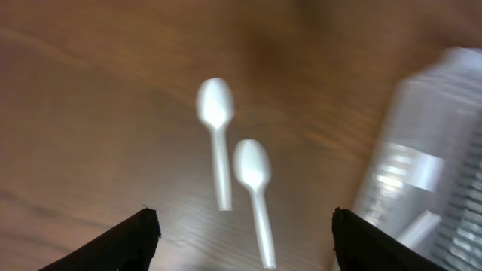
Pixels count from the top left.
side-to-side offset of the white spoon at x=251, y=162 from fingertips
(Unit: millimeters) Reply in plain English.
From here, 12 mm right.
From the fingertips, how far forward (along the gripper axis) is the white spoon at x=251, y=162? (Unit: millimeters) Reply in plain English.
195 mm along the approach axis.
